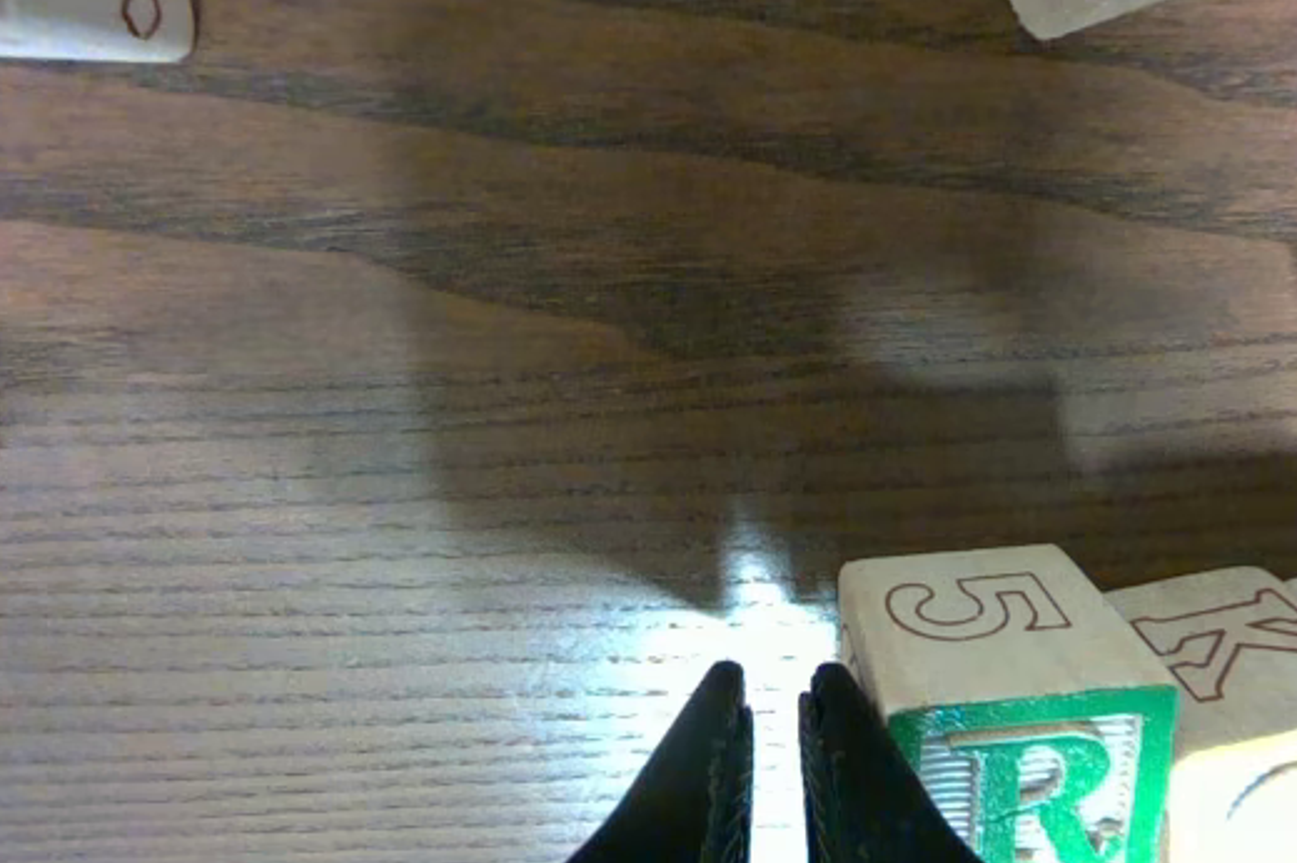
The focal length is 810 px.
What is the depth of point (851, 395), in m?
0.099
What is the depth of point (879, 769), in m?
0.067
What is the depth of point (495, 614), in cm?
10.5
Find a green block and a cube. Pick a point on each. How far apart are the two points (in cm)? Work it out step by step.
Green block: pixel (1046, 769), depth ≈ 7.9 cm
Cube: pixel (1023, 694), depth ≈ 7.8 cm
Difference across the image ≈ 0.8 cm
Depth difference = 7.9 - 7.8 = 0.1 cm
Straight-line distance = √(difference across the image² + depth difference²) = √(0.8² + 0.1²) = 0.8 cm
